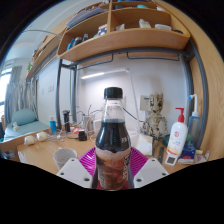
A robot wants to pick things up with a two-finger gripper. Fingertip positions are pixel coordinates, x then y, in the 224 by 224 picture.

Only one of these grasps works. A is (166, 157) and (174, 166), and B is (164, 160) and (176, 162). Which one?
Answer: B

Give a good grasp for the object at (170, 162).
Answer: [[160, 159], [180, 162]]

